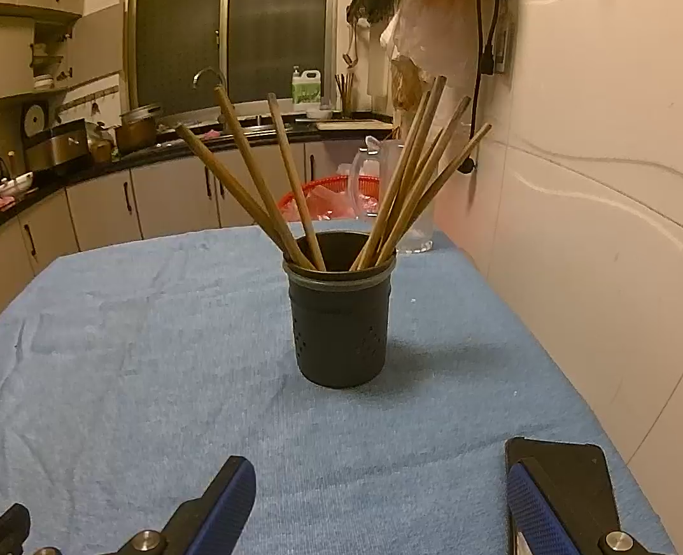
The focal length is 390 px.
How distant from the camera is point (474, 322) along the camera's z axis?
1.235 ft

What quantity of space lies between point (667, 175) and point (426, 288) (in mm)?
295

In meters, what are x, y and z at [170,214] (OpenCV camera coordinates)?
(-0.722, -0.292, 1.541)

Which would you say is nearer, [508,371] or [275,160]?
[508,371]

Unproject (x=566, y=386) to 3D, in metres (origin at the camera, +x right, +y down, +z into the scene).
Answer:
(0.192, 0.087, 0.286)

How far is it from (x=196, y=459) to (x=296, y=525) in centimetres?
8.7

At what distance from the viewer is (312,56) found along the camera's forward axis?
187.8 centimetres

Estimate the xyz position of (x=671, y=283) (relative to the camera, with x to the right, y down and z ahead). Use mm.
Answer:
(301, -12, 268)

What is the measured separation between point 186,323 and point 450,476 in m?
0.296

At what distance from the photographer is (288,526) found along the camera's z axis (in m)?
0.187

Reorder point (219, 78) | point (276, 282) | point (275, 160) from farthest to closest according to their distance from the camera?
point (219, 78) > point (275, 160) > point (276, 282)

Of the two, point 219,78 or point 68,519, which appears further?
point 219,78

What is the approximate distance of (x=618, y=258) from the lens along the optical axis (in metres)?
0.348

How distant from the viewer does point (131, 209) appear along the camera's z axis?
1503 mm

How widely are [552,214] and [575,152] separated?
0.098m

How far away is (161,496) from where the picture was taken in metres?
0.202

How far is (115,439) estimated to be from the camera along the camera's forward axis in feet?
0.797

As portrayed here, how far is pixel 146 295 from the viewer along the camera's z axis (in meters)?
0.444

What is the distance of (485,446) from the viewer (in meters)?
0.235

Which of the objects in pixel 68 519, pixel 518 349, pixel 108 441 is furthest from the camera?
pixel 518 349

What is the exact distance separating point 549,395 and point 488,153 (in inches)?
20.39

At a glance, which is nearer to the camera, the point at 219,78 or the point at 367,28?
the point at 367,28

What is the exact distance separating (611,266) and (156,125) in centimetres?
205.8
